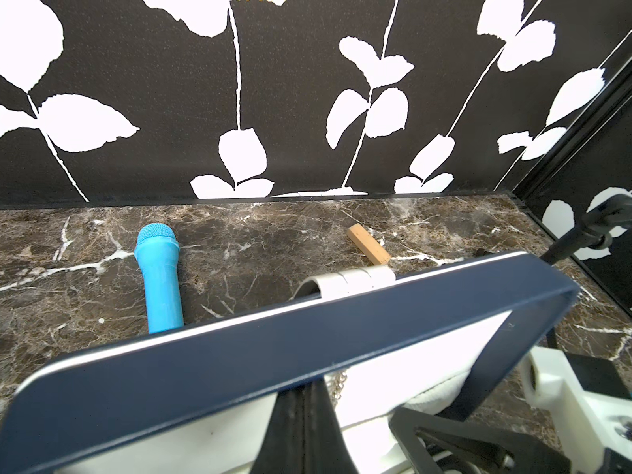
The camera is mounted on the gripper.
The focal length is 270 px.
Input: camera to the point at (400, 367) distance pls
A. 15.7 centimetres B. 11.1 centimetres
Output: A
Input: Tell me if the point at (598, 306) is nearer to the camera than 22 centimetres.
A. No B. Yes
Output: A
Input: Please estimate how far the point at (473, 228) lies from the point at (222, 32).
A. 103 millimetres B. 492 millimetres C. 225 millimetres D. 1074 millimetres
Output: B
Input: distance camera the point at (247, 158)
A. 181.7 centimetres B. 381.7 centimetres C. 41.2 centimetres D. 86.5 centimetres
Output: C
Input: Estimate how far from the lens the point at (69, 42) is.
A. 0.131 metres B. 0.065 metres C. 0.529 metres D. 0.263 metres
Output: D
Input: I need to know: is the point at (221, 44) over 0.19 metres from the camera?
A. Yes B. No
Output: A
